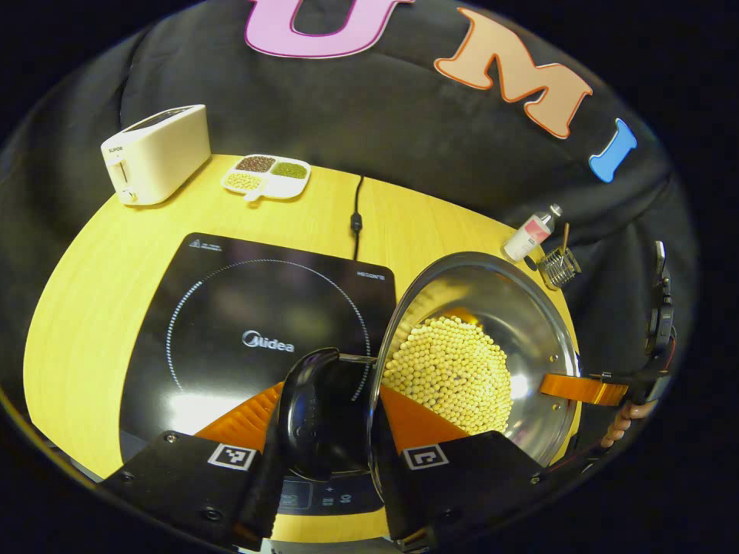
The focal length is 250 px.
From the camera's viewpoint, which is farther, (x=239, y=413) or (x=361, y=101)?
(x=361, y=101)

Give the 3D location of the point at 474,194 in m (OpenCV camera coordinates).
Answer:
(0.263, -0.227, 0.534)

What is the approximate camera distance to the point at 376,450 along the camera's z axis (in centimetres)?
8.0

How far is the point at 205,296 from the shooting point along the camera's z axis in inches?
7.83

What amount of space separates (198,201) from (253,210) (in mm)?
106

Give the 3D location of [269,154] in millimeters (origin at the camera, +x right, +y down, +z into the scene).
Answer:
(-201, -301, 432)

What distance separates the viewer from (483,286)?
212 millimetres

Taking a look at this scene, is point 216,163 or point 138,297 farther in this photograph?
point 216,163

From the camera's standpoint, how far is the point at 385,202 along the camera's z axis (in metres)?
0.47

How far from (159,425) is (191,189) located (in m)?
0.43

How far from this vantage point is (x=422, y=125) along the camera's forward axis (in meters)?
0.38

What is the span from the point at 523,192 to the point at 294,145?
55.8 cm

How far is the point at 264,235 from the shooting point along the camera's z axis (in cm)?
33.0

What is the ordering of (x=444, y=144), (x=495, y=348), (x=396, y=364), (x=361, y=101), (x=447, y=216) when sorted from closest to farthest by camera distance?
(x=396, y=364)
(x=495, y=348)
(x=361, y=101)
(x=444, y=144)
(x=447, y=216)

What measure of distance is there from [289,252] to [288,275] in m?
0.03

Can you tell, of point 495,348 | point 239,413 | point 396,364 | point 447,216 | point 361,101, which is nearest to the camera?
point 239,413

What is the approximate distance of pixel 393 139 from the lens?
41.8 centimetres

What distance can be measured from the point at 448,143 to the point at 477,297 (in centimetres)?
39.0

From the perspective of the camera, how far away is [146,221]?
0.27m

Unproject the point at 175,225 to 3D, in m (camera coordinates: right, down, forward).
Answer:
(-0.293, -0.096, 0.284)

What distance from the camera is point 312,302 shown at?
0.24 m

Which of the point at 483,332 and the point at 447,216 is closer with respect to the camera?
the point at 483,332

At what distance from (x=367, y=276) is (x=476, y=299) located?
0.13m
